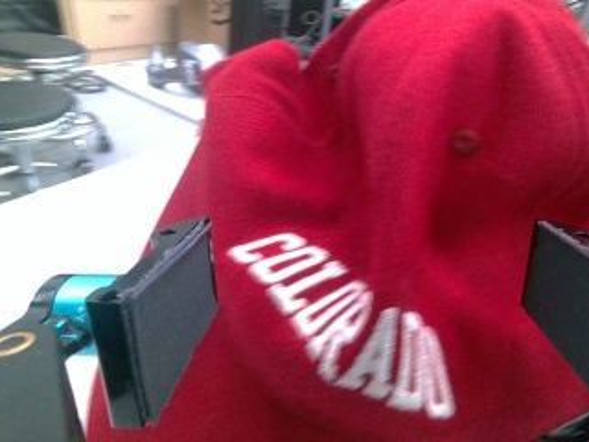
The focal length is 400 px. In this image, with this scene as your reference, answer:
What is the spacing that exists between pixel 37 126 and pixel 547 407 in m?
1.236

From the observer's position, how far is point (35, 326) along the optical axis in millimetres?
67

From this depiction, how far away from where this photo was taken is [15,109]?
1.092 metres

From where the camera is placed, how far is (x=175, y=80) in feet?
8.239

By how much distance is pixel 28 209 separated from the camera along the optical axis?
1.360 ft

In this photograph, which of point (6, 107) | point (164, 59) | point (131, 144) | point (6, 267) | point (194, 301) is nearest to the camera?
point (194, 301)

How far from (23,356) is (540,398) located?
0.407 feet

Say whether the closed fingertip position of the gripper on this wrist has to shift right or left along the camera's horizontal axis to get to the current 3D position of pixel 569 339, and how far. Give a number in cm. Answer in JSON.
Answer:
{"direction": "right", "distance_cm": 3.7}

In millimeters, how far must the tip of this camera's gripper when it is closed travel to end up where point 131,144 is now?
1986

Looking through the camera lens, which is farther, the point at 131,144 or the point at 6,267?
the point at 131,144

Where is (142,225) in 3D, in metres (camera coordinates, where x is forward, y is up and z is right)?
(0.407, -0.005, -0.148)

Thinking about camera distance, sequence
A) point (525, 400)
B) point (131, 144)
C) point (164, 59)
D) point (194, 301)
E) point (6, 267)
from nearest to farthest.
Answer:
point (194, 301), point (525, 400), point (6, 267), point (131, 144), point (164, 59)

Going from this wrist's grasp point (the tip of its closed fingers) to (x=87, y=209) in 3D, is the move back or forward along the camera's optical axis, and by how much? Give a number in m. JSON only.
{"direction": "forward", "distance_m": 0.310}

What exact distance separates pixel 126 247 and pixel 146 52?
2.790 metres

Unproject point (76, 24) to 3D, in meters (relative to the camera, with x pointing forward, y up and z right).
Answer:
(2.376, 1.116, -1.234)

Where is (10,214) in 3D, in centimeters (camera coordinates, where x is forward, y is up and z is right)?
(40.4, 0.6, -27.0)

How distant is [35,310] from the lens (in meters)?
0.076

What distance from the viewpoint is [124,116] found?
214.4 cm

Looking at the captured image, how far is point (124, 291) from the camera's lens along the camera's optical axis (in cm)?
6.6

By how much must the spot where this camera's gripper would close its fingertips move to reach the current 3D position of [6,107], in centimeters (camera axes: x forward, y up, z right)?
(98.0, 30.0, -75.8)

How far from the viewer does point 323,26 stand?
3.352 meters

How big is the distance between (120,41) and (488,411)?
2.993 meters

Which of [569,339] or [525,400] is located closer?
[569,339]

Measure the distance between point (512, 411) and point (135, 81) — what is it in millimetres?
2798

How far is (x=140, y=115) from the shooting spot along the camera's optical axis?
2.201m

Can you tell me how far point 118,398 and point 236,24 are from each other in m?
1.347

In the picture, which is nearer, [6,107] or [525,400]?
[525,400]
